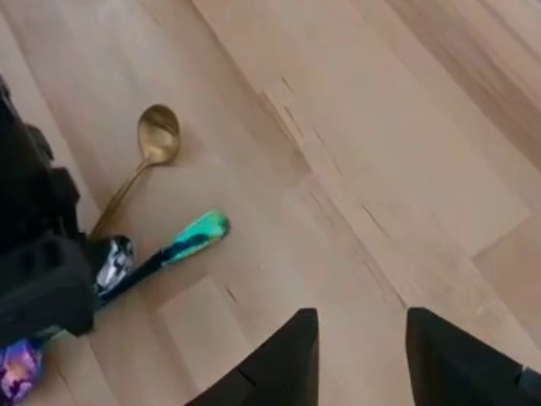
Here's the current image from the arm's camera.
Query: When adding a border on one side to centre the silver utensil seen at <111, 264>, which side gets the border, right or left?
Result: Left
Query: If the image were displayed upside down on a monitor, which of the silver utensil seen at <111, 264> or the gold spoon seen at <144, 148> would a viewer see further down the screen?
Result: The gold spoon
